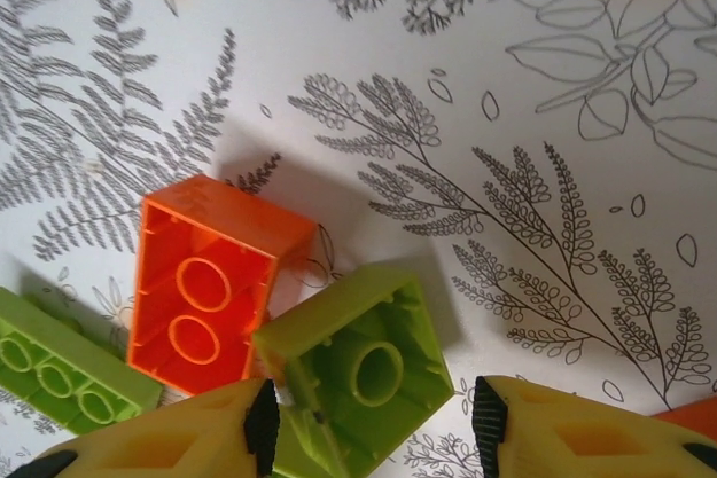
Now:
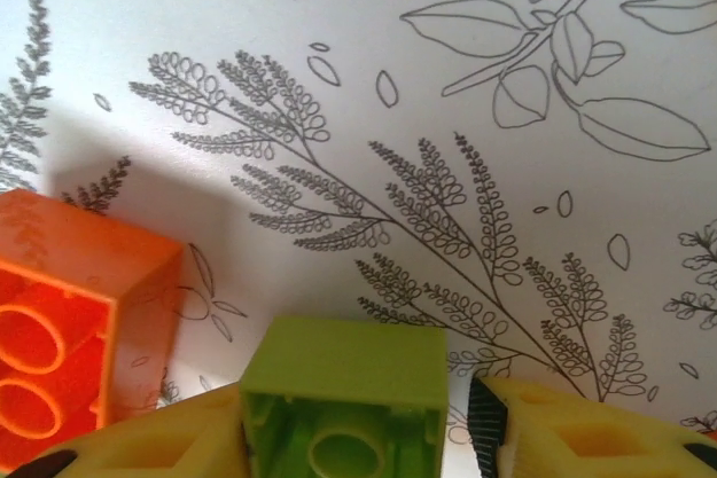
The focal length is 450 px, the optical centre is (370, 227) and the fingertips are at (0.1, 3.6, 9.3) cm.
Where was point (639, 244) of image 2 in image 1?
[706, 244]
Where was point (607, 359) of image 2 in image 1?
[673, 347]
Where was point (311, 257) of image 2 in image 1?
[416, 240]
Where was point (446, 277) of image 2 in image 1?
[529, 264]
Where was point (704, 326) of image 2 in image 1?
out of view
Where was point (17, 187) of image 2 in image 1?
[195, 173]
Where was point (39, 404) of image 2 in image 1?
[205, 335]
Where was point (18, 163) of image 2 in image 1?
[197, 155]
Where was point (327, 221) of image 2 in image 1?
[432, 211]
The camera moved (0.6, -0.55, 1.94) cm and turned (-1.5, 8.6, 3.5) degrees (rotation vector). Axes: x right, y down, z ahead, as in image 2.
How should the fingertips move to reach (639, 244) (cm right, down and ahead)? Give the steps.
Same point in image 1: (706, 244)
Lens distortion: small
With the camera's turn undone = (706, 244) rotated by (1.5, -8.6, -3.5) degrees = (611, 214)
Parallax in y = 214 - 244 = -30 px
Pixels from centre = 214 - 227 = -13 px
Depth = (focal length × move down - pixels from centre × move ahead) / parallax = (450 × (-0.55) - (-13) × 1.94) / (-30) = (-247.5 - (-25.22)) / (-30) = -222.28 / (-30) = 7.4 cm
Right of the camera = (x - centre x) × depth / focal length = (639 - 370) × 7.4 / 450 = 4.4 cm
Down from the camera = (y - centre y) × depth / focal length = (244 - 227) × 7.4 / 450 = 0.3 cm
Offset = (right, down, depth) - fingertips = (4.4, 0.3, 7.4) - (0.1, 3.6, 9.3) = (4.3, -3.3, -1.9) cm
Would the fingertips close on that exact spot? no
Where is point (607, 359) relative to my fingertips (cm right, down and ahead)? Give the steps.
Same point in image 1: (673, 347)
Lens distortion: small
With the camera's turn undone = (673, 347) rotated by (1.5, -8.6, -3.5) degrees = (587, 310)
Parallax in y = 310 - 359 = -49 px
Pixels from centre = 310 - 227 = 83 px
Depth = (focal length × move down - pixels from centre × move ahead) / parallax = (450 × (-0.55) - 83 × 1.94) / (-49) = (-247.5 - 161.02) / (-49) = -408.52 / (-49) = 8.3 cm
Right of the camera = (x - centre x) × depth / focal length = (607 - 370) × 8.3 / 450 = 4.4 cm
Down from the camera = (y - centre y) × depth / focal length = (359 - 227) × 8.3 / 450 = 2.4 cm
Offset = (right, down, depth) - fingertips = (4.4, 2.4, 8.3) - (0.1, 3.6, 9.3) = (4.3, -1.2, -1.0) cm
Would the fingertips close on that exact spot? maybe
